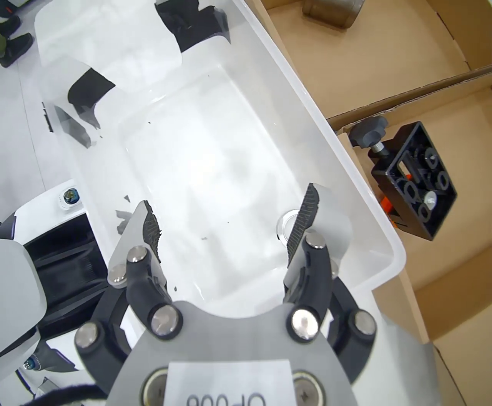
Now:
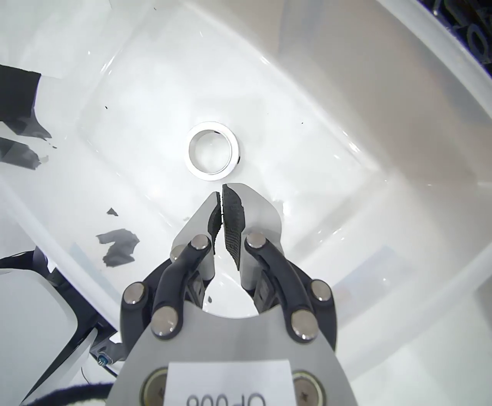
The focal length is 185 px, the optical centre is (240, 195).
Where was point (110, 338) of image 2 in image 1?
[48, 341]
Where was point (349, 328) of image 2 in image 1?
hidden
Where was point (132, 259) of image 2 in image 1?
hidden
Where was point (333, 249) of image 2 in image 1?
hidden
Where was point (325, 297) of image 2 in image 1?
on the gripper
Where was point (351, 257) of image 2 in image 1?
hidden
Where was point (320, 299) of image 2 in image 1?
on the gripper
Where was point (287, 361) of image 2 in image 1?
on the gripper
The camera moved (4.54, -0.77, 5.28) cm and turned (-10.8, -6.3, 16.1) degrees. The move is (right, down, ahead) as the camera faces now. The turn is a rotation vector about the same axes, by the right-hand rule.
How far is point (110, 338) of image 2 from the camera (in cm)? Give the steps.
In image 1: (48, 341)
Lens distortion: too large to triangulate
Depth ≈ 60.8 cm
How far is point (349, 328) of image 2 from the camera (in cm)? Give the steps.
In image 1: hidden, so can't triangulate
Depth ≈ 17.8 cm
